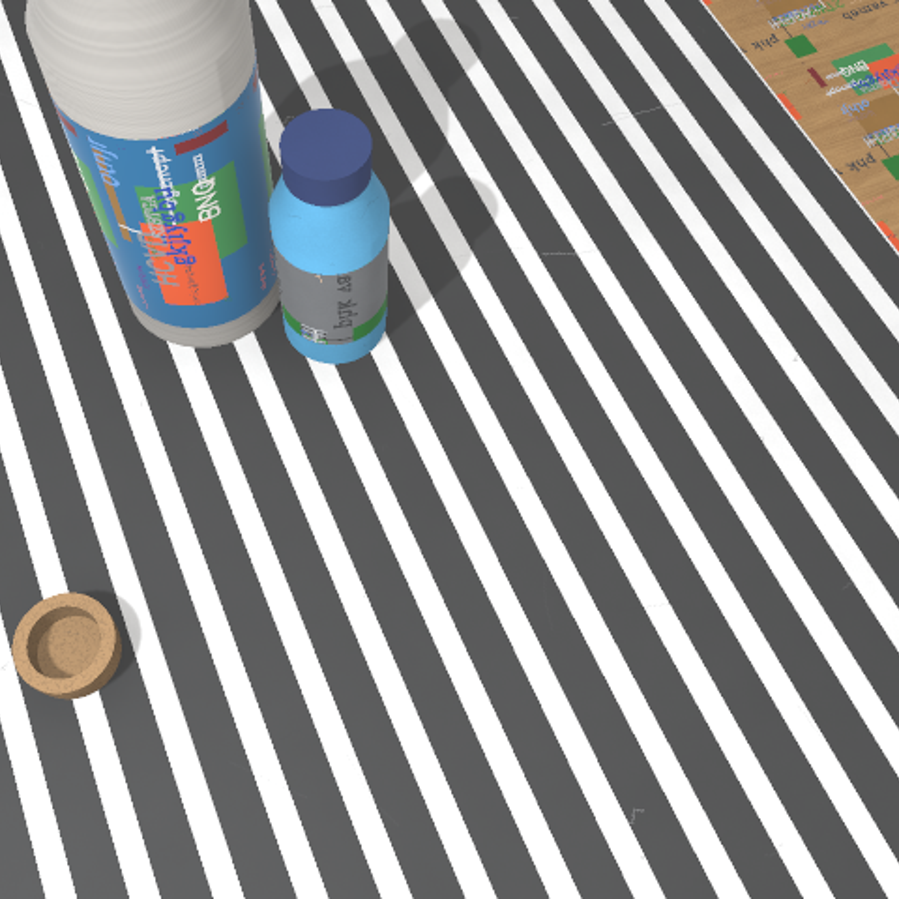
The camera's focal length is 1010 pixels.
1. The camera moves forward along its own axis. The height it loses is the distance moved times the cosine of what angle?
26 degrees
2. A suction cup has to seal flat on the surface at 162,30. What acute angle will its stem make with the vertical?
63 degrees
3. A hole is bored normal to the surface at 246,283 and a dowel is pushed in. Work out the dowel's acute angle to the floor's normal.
90 degrees
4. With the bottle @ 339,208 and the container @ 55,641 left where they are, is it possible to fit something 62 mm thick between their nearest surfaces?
Yes
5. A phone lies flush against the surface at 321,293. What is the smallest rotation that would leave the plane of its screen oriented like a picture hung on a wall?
0 degrees
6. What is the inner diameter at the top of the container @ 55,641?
26 mm
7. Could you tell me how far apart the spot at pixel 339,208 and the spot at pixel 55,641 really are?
182 mm
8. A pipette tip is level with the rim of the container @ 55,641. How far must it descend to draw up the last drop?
11 mm
